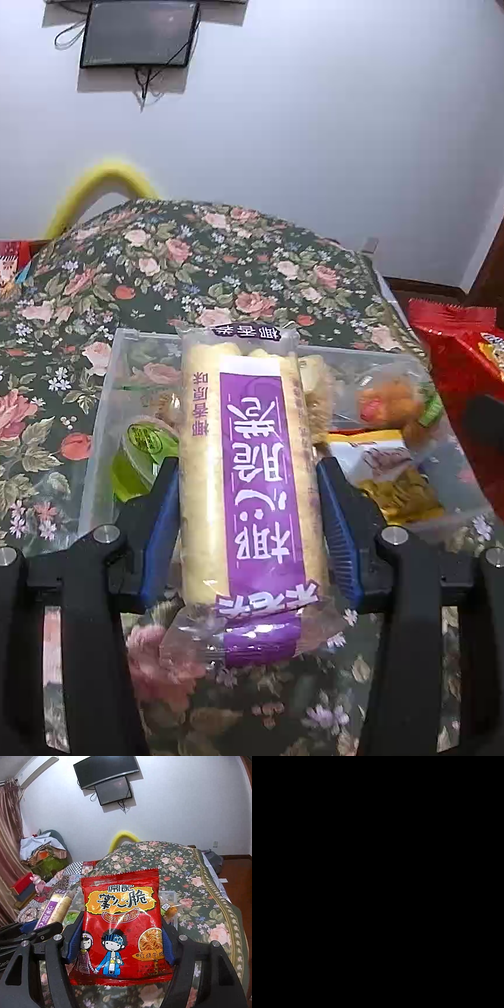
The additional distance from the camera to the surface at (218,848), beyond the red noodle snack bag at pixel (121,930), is 121.0 centimetres.
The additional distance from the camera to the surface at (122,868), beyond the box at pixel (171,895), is 33.7 centimetres.
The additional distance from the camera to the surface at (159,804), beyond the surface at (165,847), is 51.7 centimetres.
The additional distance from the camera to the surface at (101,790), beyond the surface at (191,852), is 51.4 centimetres.
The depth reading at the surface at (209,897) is 30.9 centimetres.
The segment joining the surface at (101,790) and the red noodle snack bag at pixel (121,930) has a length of 148.0 centimetres.
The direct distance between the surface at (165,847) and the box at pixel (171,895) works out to 47.0 centimetres.
